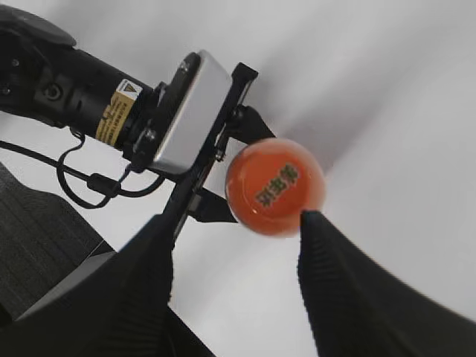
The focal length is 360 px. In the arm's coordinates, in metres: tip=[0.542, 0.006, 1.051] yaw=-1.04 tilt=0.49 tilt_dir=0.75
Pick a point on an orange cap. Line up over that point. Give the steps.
Orange cap: pixel (275, 178)
Spot straight below the gripper: (249, 218)
Gap right in the picture: about 0.014 m
Gap up in the picture: about 0.021 m
Picture right, in the arm's axes = (cos(yaw), sin(yaw)) = (cos(-1.04), sin(-1.04)) = (0.506, -0.862)
Picture up, in the arm's axes = (-sin(yaw), cos(yaw)) = (0.862, 0.506)
Move = gap right * picture right + gap up * picture up = 0.014 * (0.506, -0.862) + 0.021 * (0.862, 0.506) = (0.025, -0.001) m
Target = tip + move = (0.542, 0.006) + (0.025, -0.001) = (0.567, 0.005) m
Distance to move = sqrt(0.025^2 + (-0.001)^2) = 0.025 m
Lined up already (within 0.02 m)? 0.025 >= 0.02, so no
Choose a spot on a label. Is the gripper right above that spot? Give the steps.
Label: pixel (114, 115)
Spot straight below the gripper: (249, 218)
Gap right in the picture: about -0.099 m
Gap up in the picture: about 0.068 m
Picture right, in the arm's axes = (cos(yaw), sin(yaw)) = (cos(-1.04), sin(-1.04)) = (0.506, -0.862)
Picture up, in the arm's axes = (-sin(yaw), cos(yaw)) = (0.862, 0.506)
Move = gap right * picture right + gap up * picture up = -0.099 * (0.506, -0.862) + 0.068 * (0.862, 0.506) = (0.009, 0.120) m
Target = tip + move = (0.542, 0.006) + (0.009, 0.120) = (0.551, 0.126) m
Distance to move = sqrt(0.009^2 + 0.120^2) = 0.120 m
Lined up (within 0.02 m)? 0.120 >= 0.02, so no
